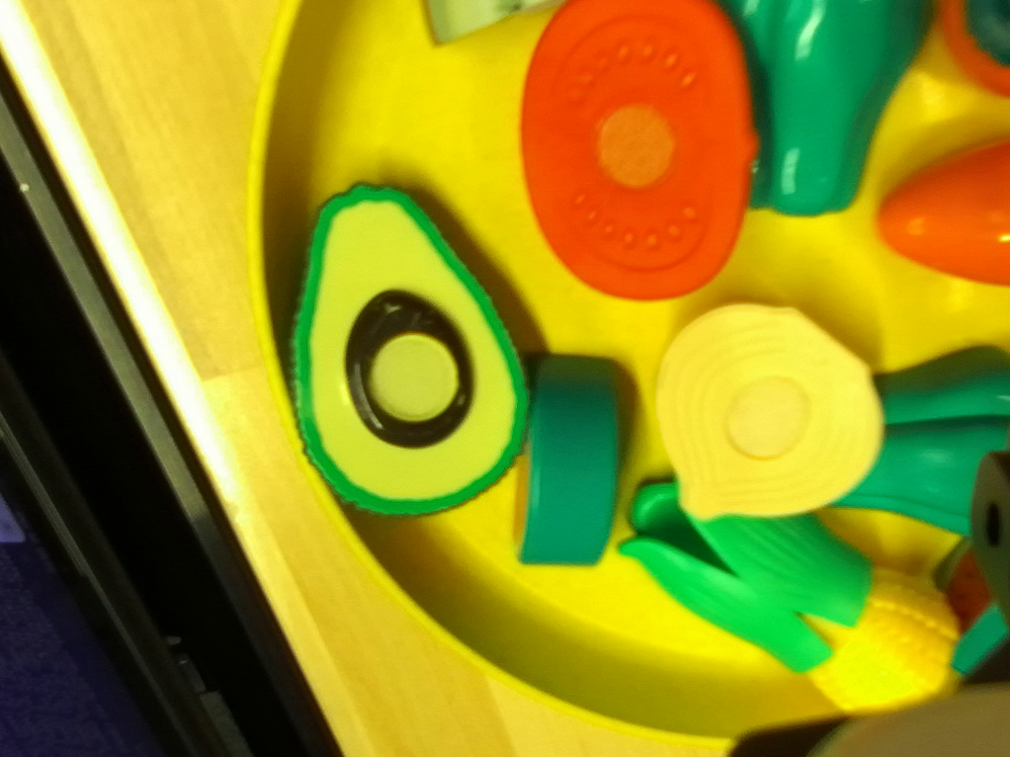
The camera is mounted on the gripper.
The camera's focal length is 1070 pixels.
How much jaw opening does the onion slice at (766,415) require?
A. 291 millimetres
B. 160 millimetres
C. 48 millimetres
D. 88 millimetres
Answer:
C
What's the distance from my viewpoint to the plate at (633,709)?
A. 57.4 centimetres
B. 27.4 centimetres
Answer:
B
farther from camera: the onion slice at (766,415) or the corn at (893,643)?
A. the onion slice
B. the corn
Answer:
A
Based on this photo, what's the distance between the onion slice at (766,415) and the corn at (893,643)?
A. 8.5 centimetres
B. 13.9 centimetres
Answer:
B
